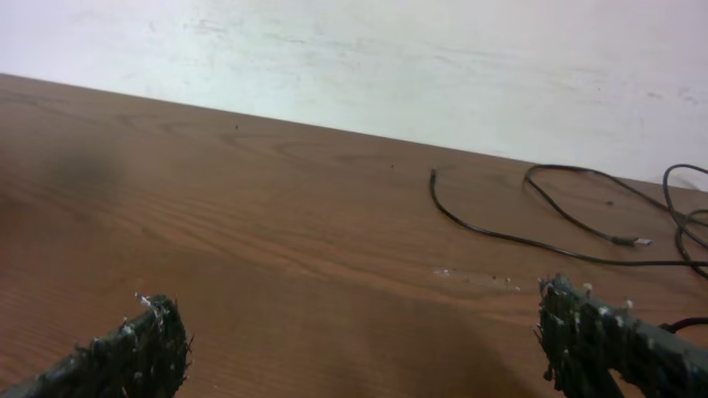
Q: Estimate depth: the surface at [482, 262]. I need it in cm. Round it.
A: 37cm.
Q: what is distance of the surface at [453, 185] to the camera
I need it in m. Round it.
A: 0.50m.
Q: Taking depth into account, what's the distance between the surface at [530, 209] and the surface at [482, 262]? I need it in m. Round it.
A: 0.14m.
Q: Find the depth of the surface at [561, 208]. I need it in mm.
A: 472mm.
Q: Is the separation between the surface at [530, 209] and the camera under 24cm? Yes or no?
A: No.
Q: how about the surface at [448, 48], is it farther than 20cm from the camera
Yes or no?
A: Yes.
